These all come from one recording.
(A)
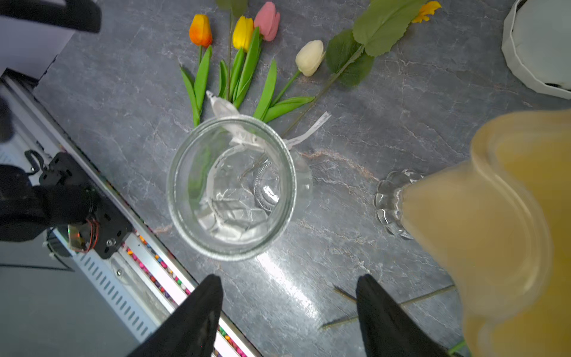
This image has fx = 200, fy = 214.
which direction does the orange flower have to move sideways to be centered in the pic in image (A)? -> right
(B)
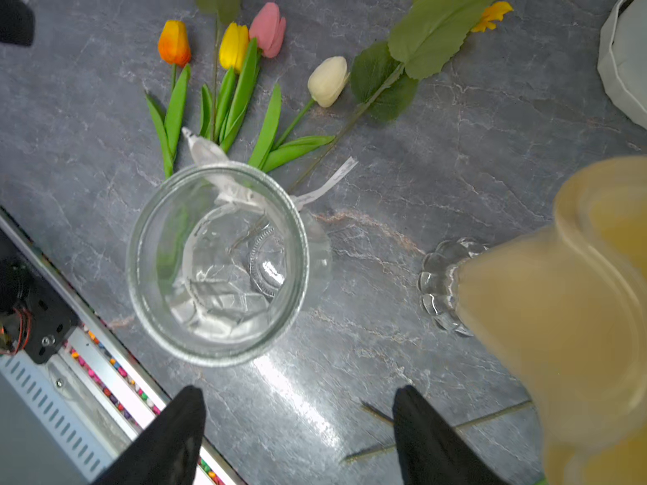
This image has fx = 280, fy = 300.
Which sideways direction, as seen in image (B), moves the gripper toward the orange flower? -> left
